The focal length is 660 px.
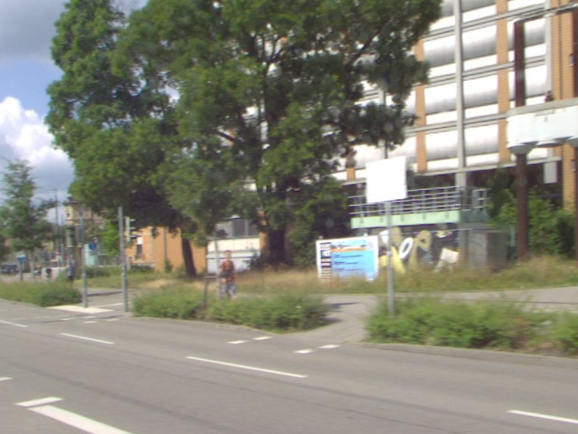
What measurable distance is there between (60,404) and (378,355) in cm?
569

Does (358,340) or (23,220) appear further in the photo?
(23,220)

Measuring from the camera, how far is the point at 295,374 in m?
9.28

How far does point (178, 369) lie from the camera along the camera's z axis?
32.3ft

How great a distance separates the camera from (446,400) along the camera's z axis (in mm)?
7315

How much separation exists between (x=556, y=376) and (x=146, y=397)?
5.48 m

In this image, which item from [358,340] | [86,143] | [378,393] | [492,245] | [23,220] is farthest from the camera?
[86,143]

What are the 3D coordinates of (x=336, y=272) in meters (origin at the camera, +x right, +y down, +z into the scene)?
(1.78, 2.02, 24.87)

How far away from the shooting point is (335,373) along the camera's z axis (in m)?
9.37

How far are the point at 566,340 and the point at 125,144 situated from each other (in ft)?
84.6

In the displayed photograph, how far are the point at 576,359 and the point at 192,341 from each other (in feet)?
24.5

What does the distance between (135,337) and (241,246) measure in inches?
1408

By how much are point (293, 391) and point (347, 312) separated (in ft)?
32.8

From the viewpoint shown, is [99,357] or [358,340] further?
[358,340]

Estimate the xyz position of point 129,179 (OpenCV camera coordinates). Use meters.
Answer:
(-7.65, -1.72, 31.63)

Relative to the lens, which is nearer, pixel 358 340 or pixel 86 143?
pixel 358 340

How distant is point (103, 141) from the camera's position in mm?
31852

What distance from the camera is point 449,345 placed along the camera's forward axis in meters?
11.3

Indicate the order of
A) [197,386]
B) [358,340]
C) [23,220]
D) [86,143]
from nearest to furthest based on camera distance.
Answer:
[197,386]
[358,340]
[23,220]
[86,143]

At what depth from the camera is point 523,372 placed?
9.18m

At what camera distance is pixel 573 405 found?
695 cm

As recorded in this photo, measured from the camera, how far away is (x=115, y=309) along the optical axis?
24173 millimetres

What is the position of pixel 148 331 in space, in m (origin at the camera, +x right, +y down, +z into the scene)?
(-3.48, 2.71, 16.02)
